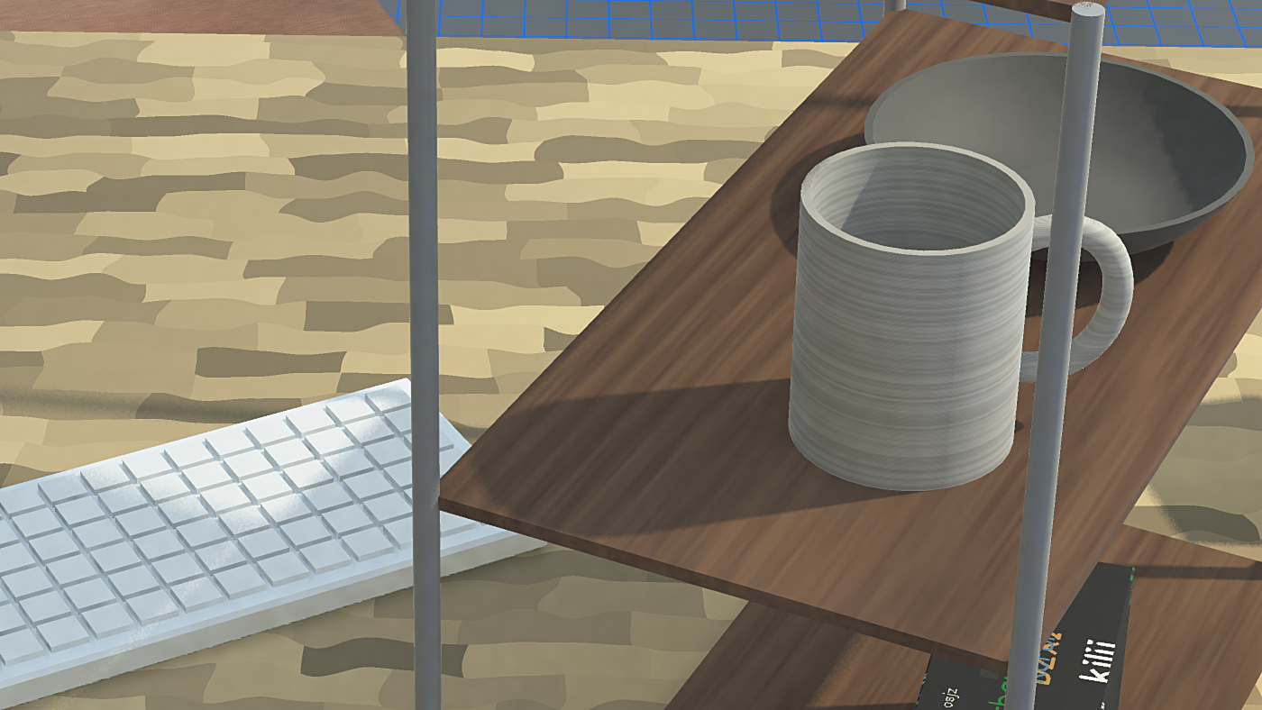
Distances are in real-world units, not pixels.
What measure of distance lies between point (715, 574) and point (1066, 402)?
0.514 ft

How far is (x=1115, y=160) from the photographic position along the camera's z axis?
1.297 m

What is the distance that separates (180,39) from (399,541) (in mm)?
510

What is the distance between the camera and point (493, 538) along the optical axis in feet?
4.771

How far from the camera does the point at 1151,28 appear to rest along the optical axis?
4033mm

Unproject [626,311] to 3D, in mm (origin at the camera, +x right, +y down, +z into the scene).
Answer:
(-1, -15, 1208)

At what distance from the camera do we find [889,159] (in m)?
1.134

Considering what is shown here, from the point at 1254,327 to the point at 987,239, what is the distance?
0.532m

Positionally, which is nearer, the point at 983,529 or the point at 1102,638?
the point at 983,529

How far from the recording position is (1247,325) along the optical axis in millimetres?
1214

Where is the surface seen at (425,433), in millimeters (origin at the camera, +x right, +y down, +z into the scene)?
(-64, 24, 1093)

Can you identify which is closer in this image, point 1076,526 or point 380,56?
point 1076,526

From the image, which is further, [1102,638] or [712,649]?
[712,649]

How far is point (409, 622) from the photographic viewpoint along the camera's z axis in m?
1.425

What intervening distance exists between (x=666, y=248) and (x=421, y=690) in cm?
19.6

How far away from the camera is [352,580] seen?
1.426 meters

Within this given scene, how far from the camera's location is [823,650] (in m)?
1.406
